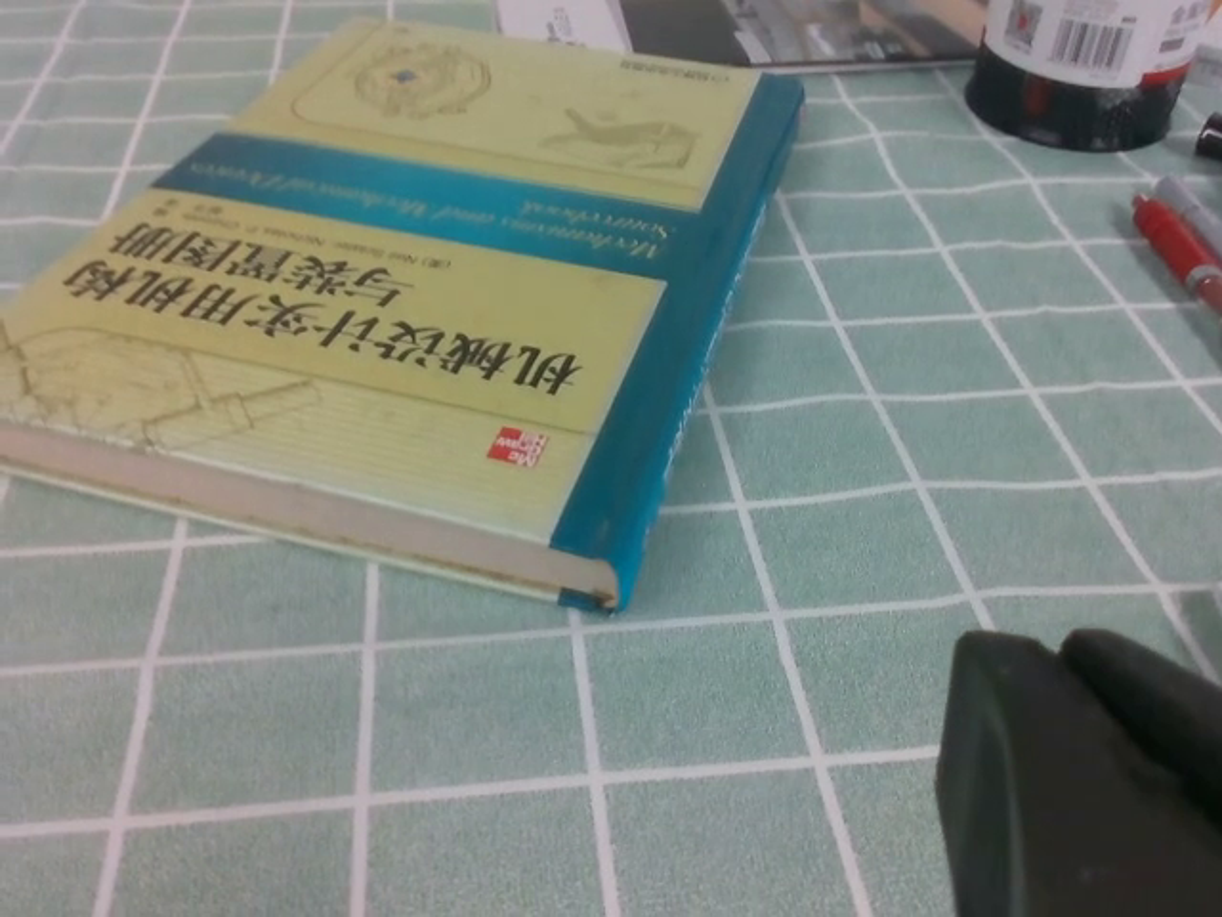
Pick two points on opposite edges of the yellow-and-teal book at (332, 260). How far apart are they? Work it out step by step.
True size ~ 19.5 cm
Opposite edges: (118, 210), (711, 349)
Apparent size = sqrt((711 - 118)**2 + (349 - 210)**2) = 609 px
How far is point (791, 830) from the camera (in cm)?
24.0
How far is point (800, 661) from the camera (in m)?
0.271
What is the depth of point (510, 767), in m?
0.249
